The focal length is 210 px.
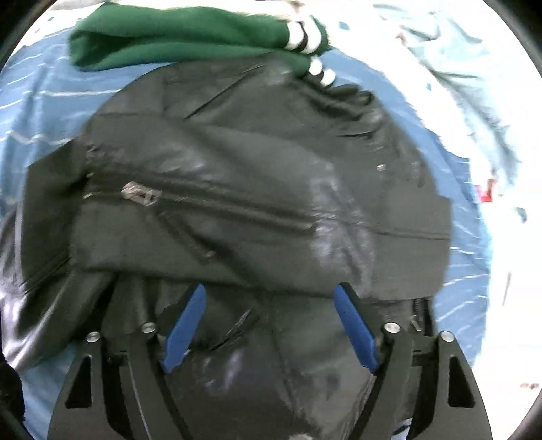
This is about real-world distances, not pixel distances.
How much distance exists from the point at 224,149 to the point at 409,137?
278 millimetres

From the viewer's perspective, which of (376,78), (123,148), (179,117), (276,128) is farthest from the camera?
(376,78)

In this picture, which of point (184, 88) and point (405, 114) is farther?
point (405, 114)

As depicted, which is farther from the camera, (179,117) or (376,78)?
(376,78)

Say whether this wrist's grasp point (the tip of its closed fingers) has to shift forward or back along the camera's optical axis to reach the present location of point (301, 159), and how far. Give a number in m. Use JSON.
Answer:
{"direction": "forward", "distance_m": 0.034}

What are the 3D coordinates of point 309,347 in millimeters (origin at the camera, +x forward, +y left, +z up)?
(143, -31, -95)

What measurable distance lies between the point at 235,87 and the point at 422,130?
1.146 feet

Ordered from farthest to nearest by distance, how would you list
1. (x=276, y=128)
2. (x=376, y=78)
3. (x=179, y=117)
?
(x=376, y=78), (x=276, y=128), (x=179, y=117)

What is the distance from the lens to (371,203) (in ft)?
0.610

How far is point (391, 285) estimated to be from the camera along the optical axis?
0.182 metres

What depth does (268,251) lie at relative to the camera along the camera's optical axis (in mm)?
144

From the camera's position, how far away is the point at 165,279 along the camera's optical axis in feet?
0.395

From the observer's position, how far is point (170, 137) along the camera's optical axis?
0.129 m

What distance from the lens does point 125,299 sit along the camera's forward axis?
0.352 ft

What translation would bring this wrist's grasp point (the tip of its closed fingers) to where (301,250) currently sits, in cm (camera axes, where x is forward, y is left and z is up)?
(2.3, -2.2, 2.0)

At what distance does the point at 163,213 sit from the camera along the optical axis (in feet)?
0.408

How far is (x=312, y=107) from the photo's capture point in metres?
0.181

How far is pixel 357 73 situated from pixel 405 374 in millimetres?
366

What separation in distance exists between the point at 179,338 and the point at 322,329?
0.118 metres

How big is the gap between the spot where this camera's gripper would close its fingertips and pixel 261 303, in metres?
0.021

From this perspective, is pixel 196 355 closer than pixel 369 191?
Yes

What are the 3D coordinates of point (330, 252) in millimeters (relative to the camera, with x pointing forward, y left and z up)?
(160, -47, -19)

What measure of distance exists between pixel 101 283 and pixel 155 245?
0.049m

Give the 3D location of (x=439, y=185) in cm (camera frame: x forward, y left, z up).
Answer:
(27.2, -30.0, 7.6)

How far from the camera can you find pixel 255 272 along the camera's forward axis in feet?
0.457

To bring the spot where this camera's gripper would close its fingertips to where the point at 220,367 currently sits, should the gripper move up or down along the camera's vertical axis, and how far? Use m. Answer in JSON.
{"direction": "down", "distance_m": 0.062}

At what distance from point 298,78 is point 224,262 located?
0.656 feet
